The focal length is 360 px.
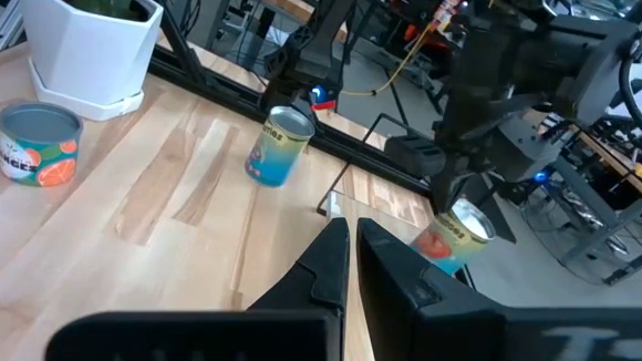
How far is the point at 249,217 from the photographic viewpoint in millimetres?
466

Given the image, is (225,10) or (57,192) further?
(225,10)

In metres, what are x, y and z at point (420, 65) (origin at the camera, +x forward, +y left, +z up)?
(4.345, -1.208, 1.397)

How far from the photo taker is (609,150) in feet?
9.593

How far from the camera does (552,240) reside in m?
3.087

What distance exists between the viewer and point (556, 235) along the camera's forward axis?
3.180 meters

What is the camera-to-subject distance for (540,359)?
3.7cm

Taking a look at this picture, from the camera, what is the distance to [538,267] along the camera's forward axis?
8.571ft

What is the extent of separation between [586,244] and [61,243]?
3.426 meters

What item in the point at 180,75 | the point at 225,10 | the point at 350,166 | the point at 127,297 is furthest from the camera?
the point at 225,10

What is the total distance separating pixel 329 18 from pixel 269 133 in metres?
0.201

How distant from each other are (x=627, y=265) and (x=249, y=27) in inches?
139.51

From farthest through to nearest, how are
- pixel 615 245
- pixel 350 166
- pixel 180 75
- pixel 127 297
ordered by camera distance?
pixel 615 245, pixel 350 166, pixel 180 75, pixel 127 297

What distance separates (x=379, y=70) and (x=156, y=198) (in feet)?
14.634

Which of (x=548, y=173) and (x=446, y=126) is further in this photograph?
(x=548, y=173)

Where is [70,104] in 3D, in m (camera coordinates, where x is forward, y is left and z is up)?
(0.451, 0.314, 0.095)

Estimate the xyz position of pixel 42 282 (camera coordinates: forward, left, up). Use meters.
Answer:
(0.298, 0.230, -0.084)

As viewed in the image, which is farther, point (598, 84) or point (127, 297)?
point (127, 297)

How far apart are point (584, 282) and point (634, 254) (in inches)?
30.28

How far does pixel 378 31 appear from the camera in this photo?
409.9cm

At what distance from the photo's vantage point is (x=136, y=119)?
1.670 feet

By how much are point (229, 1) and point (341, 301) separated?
244.8 centimetres

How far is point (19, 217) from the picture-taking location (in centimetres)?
32.9
